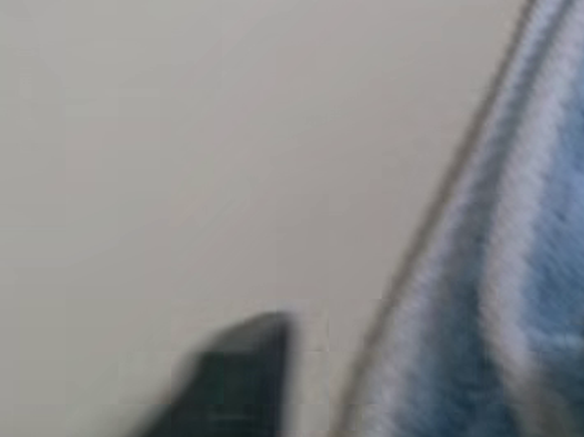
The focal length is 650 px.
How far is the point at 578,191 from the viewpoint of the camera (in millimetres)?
118

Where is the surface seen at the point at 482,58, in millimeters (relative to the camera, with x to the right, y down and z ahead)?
(47, -40, 159)

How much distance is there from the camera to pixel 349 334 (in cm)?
10.5

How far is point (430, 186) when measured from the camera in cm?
13.0

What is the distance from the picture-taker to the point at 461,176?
129 millimetres

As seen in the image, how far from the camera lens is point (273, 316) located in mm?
107

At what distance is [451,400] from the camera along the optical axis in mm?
96

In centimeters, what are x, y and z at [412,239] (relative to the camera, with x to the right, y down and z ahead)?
(2.2, 0.4, 12.0)

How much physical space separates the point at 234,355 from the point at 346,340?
0.028 metres

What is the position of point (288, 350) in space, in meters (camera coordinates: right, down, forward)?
(0.000, 0.020, 0.097)

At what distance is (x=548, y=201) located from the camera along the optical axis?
116mm

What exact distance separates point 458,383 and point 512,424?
0.011m

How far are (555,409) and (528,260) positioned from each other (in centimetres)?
2.9

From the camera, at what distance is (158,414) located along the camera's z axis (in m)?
0.077

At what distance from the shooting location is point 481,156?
0.434 feet
